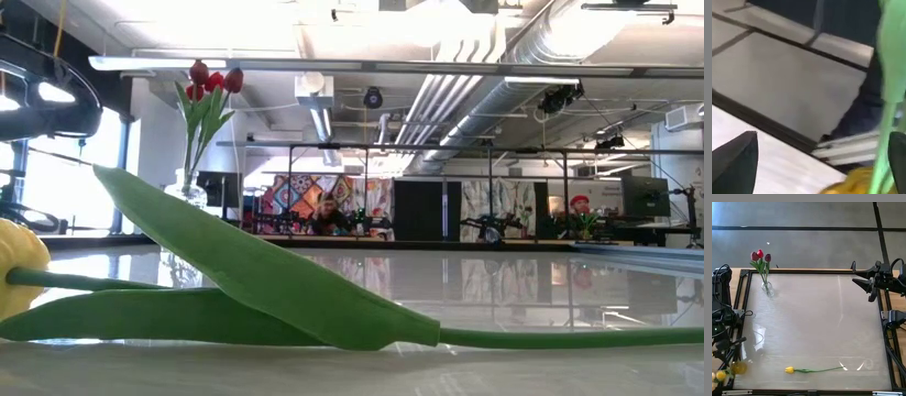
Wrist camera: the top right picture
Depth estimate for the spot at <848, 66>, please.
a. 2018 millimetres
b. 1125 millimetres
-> a.
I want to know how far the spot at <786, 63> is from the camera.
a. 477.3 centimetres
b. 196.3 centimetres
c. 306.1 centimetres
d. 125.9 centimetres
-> b.
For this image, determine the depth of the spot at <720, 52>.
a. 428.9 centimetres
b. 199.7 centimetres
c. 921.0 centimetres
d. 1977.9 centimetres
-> b.
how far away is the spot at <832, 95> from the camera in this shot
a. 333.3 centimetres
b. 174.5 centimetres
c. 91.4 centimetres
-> b.
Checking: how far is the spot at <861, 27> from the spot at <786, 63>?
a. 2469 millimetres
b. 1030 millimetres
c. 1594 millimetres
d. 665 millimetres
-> d.
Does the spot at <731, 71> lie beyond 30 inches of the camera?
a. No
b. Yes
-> b.
